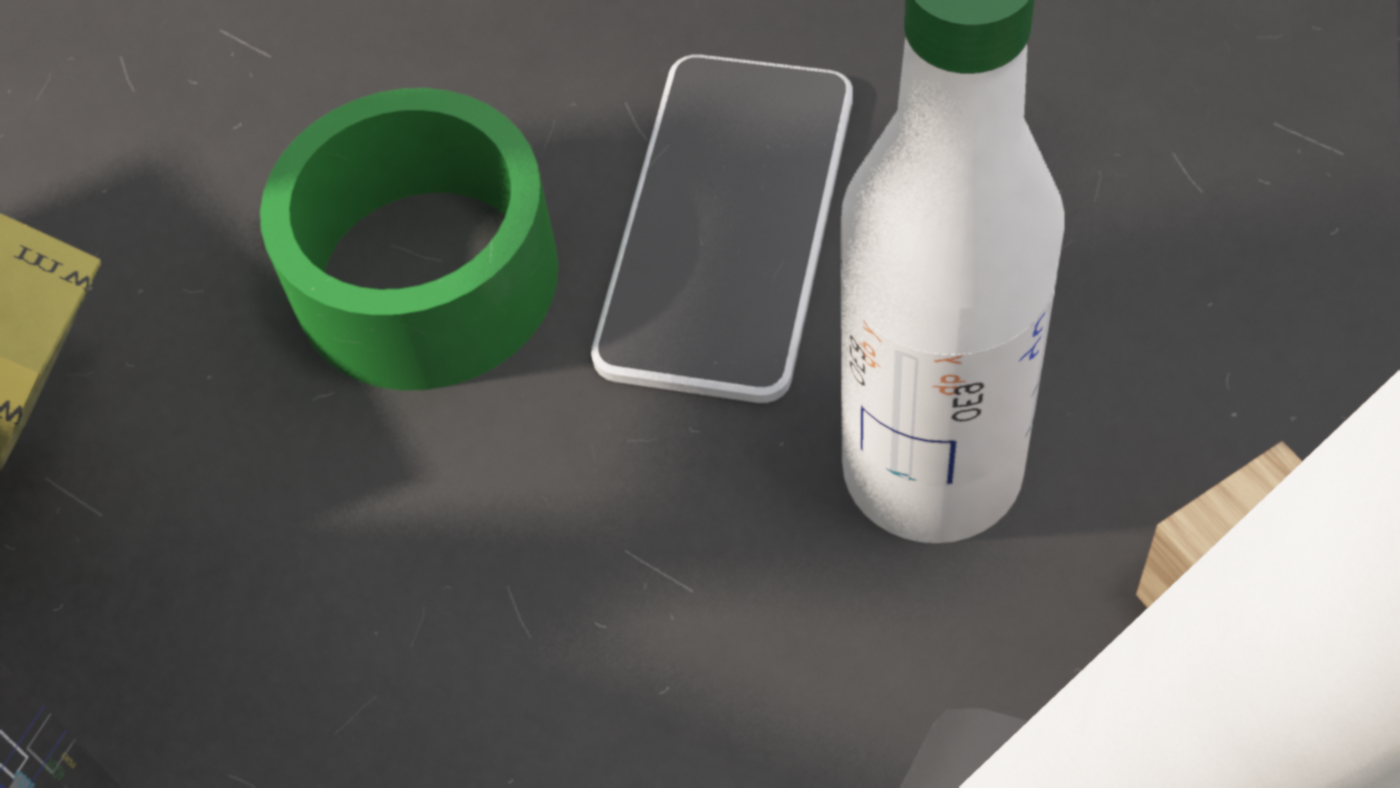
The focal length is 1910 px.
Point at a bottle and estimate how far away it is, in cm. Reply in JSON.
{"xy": [948, 280], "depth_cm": 49.8}
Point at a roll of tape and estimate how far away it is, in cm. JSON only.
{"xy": [384, 170], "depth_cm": 69.3}
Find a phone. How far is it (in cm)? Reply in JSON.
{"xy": [725, 230], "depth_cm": 68.1}
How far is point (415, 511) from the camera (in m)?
0.640
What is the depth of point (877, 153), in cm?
49.9
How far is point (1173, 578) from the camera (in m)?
0.576
